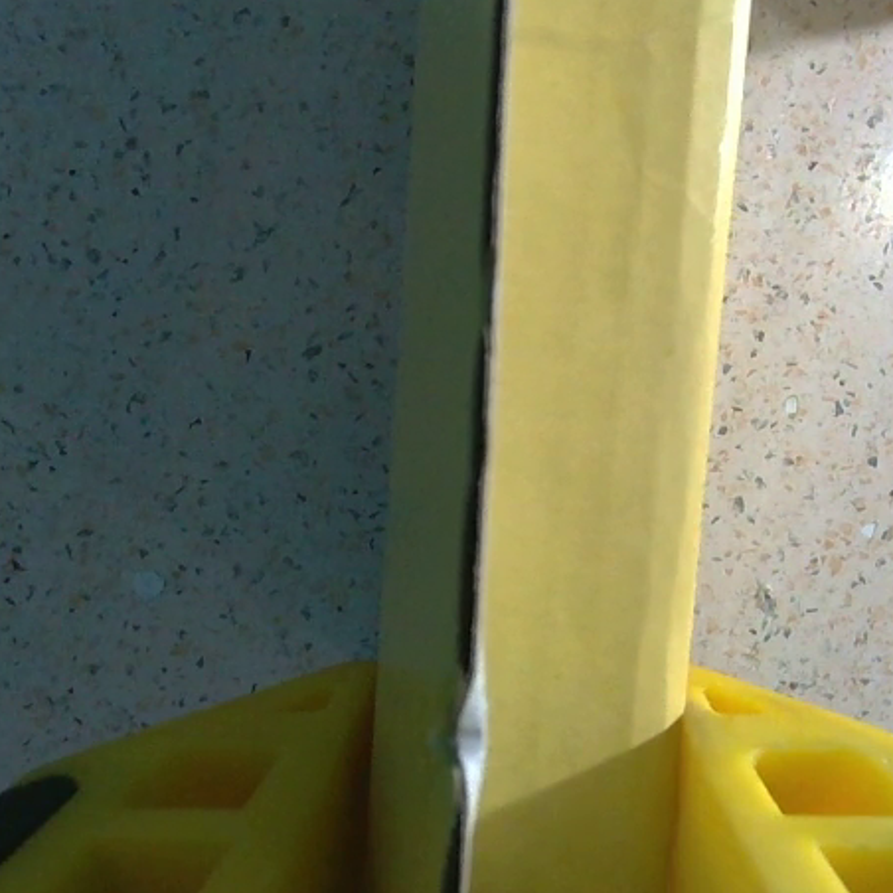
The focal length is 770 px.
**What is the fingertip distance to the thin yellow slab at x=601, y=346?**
approximately 50 millimetres

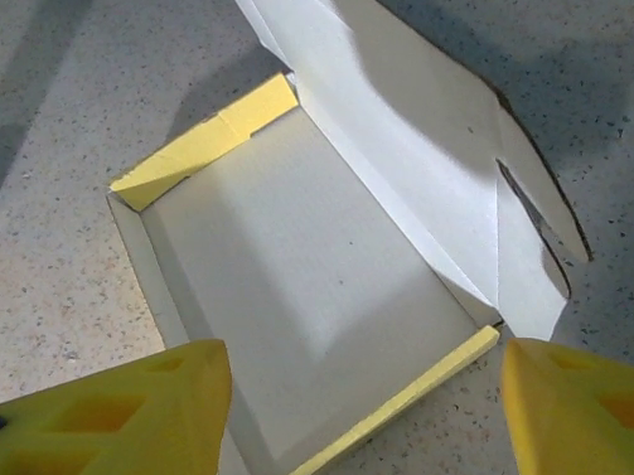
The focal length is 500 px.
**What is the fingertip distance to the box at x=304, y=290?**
approximately 180 millimetres

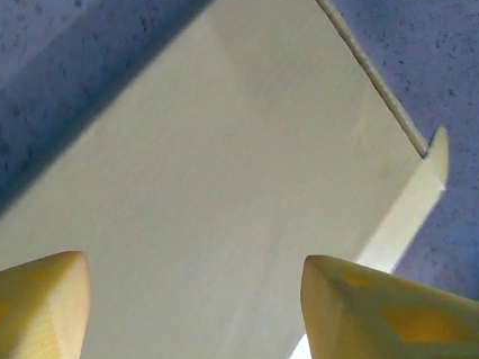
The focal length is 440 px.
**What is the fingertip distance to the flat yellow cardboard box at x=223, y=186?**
approximately 76 millimetres

